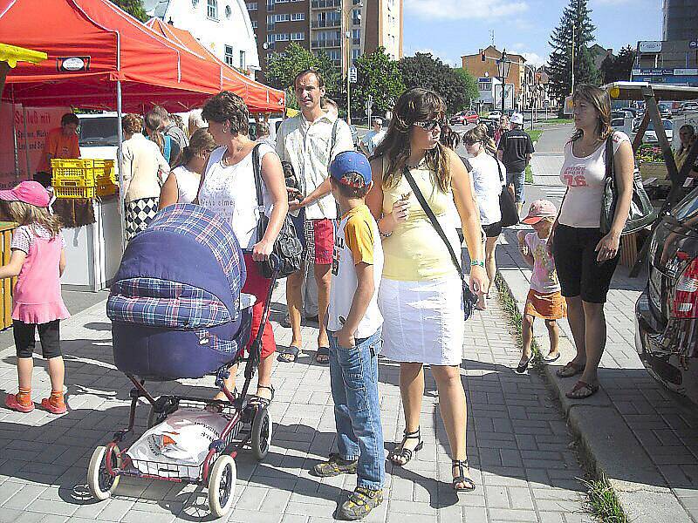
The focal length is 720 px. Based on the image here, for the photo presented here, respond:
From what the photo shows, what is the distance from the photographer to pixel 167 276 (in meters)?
3.39

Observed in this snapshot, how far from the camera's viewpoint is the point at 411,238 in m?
3.71

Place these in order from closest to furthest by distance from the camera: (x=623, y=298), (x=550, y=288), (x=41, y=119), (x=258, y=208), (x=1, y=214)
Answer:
(x=258, y=208)
(x=550, y=288)
(x=1, y=214)
(x=623, y=298)
(x=41, y=119)

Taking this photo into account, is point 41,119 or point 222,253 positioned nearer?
point 222,253

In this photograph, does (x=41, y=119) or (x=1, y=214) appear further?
(x=41, y=119)

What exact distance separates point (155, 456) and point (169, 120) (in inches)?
359

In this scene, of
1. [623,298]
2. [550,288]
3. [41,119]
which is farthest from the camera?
[41,119]

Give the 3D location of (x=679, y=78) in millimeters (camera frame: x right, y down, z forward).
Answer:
(7271, -4043, 15789)

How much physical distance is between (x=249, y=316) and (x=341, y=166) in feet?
3.42

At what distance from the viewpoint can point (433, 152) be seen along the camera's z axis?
3.72 meters

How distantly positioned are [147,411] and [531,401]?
2.74 meters

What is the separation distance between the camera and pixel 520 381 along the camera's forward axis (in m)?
5.70

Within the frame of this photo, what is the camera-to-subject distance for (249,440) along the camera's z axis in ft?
13.7

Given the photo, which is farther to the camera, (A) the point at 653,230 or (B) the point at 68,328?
(B) the point at 68,328

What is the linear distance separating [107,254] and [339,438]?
5663 mm

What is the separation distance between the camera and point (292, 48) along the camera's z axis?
75500 mm

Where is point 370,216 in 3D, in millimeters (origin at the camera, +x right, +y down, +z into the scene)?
(101, -213, 3404)

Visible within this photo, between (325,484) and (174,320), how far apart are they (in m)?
1.31

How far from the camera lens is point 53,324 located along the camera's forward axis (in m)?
4.78

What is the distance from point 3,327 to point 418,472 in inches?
175

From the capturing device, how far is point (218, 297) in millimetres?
3486

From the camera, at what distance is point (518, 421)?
4879 mm

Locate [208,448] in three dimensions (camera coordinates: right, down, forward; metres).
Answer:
(-0.72, 0.95, 3.64)
